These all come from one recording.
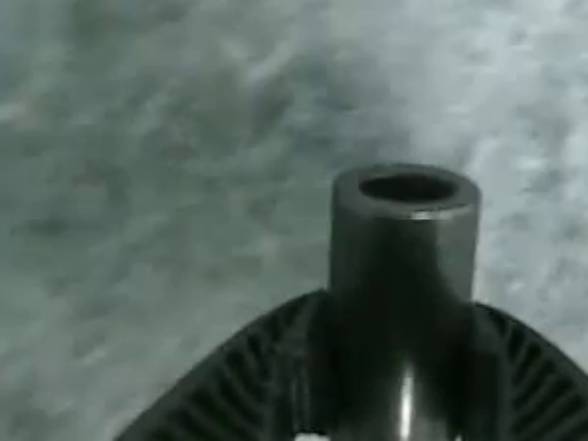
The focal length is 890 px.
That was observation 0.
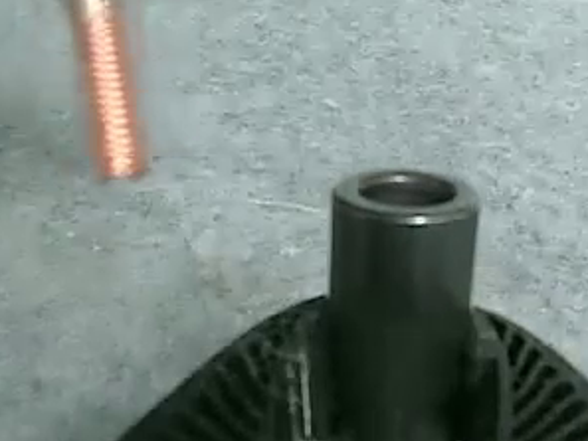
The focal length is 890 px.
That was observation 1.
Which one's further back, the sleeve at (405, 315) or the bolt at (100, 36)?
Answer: bolt
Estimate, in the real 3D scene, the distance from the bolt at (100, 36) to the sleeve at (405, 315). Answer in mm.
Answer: 72
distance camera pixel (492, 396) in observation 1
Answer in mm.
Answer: 112
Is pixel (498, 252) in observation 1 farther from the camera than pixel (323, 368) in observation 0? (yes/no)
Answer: yes
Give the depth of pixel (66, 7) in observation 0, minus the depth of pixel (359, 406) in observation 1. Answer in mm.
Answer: 36
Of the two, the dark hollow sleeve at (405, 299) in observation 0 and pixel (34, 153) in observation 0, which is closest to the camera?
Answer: dark hollow sleeve at (405, 299) in observation 0
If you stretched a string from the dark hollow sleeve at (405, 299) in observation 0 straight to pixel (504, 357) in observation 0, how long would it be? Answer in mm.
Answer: 15
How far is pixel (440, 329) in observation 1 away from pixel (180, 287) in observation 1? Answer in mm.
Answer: 174
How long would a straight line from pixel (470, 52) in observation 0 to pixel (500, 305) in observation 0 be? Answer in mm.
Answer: 41
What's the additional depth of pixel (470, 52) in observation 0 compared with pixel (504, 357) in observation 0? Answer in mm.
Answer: 27
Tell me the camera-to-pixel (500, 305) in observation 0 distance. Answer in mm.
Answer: 142
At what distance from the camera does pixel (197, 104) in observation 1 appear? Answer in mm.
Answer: 354
